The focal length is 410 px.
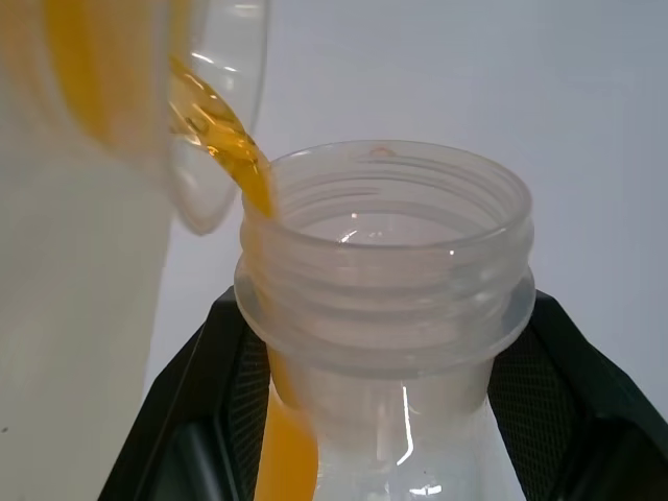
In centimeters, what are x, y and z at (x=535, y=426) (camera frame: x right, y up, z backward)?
(3.5, -3.0, -6.9)

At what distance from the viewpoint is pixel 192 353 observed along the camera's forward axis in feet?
0.21

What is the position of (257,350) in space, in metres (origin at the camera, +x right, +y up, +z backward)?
(-0.012, -0.017, -0.071)

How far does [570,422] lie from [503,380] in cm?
1.7

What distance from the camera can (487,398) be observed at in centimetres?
8.5

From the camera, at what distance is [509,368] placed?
7.7 cm

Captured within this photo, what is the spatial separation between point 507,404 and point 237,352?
0.170ft

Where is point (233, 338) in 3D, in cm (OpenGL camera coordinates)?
(-1.6, -1.5, -6.8)

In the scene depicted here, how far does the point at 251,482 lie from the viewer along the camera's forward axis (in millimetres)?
69

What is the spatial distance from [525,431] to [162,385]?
62 mm

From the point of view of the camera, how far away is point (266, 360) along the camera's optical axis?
0.08 metres

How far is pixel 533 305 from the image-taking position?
74mm

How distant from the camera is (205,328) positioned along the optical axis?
0.07 metres

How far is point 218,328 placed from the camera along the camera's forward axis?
6.9cm

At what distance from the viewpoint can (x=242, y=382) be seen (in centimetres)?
6.6
